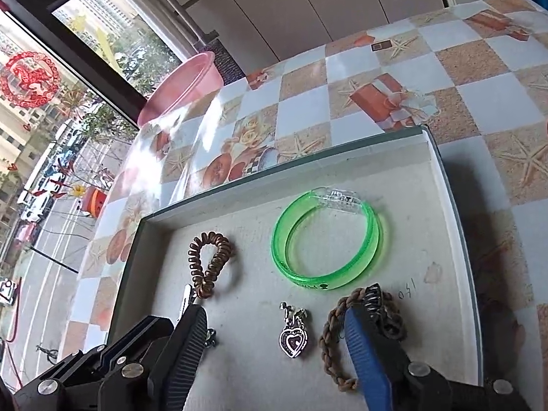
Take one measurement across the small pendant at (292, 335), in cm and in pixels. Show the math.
Physical size: about 3.3 cm
Opposite edges: (292, 358), (294, 307)
Size in pixels = sqrt((294 - 292)^2 + (358 - 307)^2) = 51 px
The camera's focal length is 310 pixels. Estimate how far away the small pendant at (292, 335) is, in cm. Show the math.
Distance = focal length * physical size / size in pixels = 310 * 3.3 / 51 = 20.1 cm
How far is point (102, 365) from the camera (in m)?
0.165
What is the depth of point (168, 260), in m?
0.305
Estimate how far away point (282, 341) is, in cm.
18.8
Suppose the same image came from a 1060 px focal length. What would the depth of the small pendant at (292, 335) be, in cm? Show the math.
Distance = focal length * physical size / size in pixels = 1060 * 3.3 / 51 = 68.6 cm
